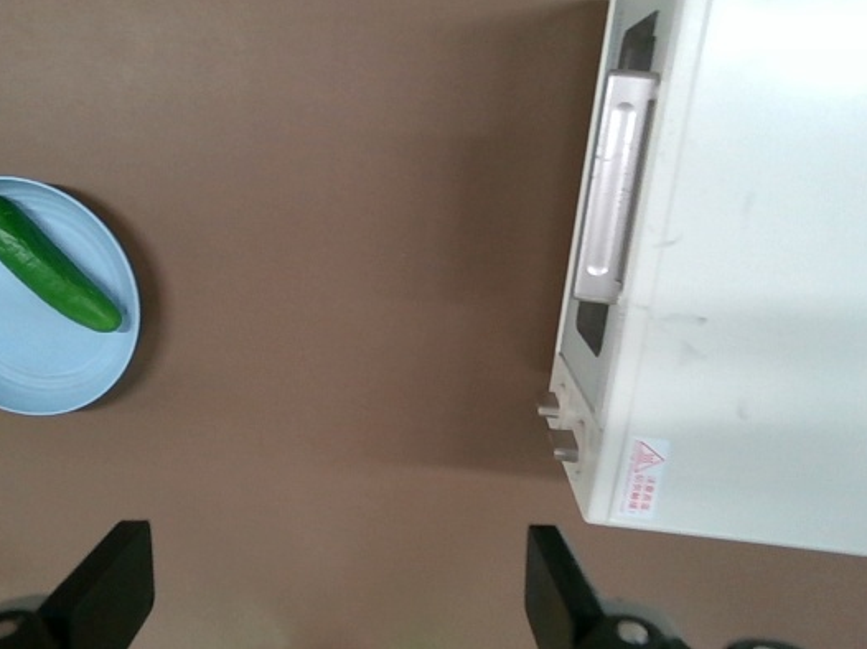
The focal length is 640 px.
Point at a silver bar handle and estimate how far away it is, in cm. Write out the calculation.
Pixel: (632, 91)
Edge pixels: (594, 301), (633, 72)
Size in the image = √((633 - 594)² + (301 - 72)²) = 232 px
Physical size ≈ 13.1 cm
Distance from the camera = focal length × physical size / size in the image = 640 × 13.1 / 232 = 36.1 cm
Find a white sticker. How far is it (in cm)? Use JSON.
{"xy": [650, 453], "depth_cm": 38.5}
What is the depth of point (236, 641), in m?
0.690
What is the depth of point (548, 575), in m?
0.116
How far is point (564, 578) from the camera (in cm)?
11.2
